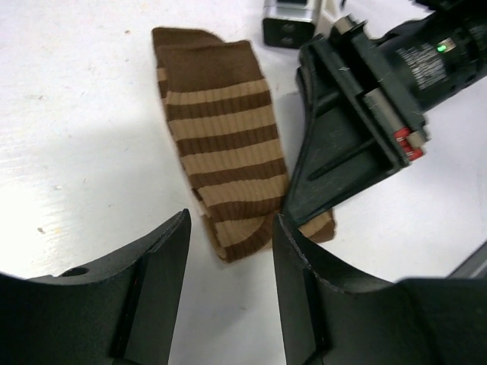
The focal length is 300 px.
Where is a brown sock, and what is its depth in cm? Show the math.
Pixel: (215, 93)
Endpoints: (201, 30), (251, 253)
Apparent size = √((251 - 201)² + (253 - 30)²) = 229 px
True size ≈ 16.1 cm
Distance = focal length × true size / apparent size = 300 × 16.1 / 229 = 21.1 cm
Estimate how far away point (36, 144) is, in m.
0.16
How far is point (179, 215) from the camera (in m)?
0.14
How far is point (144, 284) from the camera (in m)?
0.08
